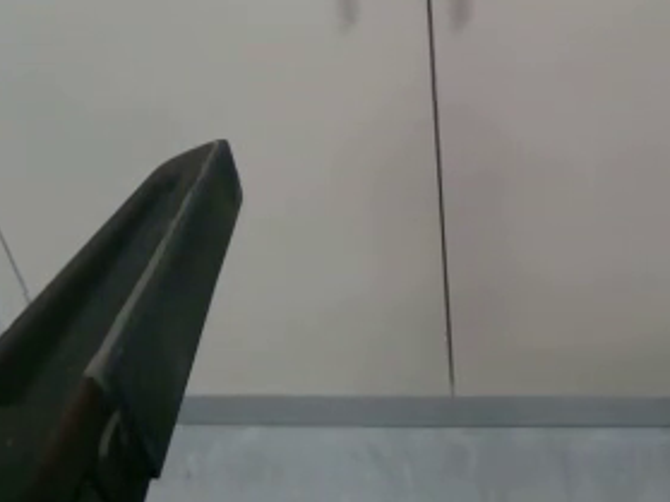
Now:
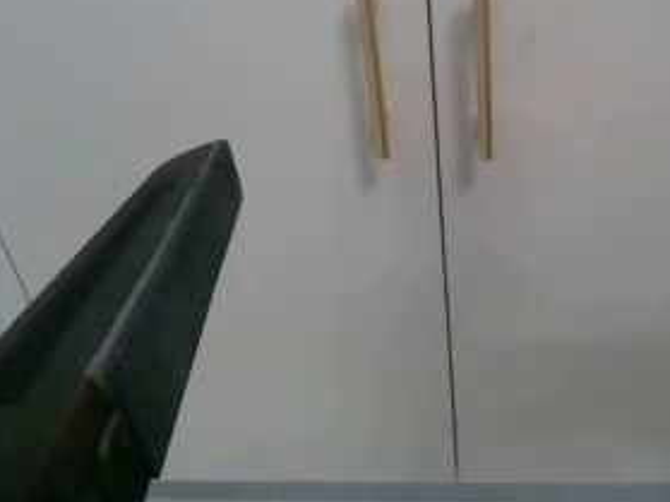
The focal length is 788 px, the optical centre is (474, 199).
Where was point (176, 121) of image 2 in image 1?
out of view
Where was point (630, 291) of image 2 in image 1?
[645, 156]
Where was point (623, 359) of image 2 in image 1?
[636, 242]
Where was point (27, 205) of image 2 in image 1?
out of view
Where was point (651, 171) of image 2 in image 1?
out of view
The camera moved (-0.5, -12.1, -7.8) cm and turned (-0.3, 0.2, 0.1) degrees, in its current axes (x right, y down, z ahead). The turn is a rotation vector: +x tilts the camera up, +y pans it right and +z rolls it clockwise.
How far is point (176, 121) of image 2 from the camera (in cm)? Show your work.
In image 1: out of view, so can't triangulate
Estimated depth ≈ 61.5 cm
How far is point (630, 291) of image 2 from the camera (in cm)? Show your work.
In image 1: (645, 156)
Lens distortion: small
Without the rotation = (645, 156) rotated by (0.3, -0.2, -0.1) degrees = (642, 152)
Disparity in y = 152 − 291 = -139 px
Pixels from centre = 152 − 199 = -47 px
Depth = (focal length × move down − pixels from centre × move ahead) / disparity = (788 × (-12.1) − (-47) × (-7.8)) / (-139) = (-9534.8 − 366.6) / (-139) = -9901.4 / (-139) = 71.2 cm
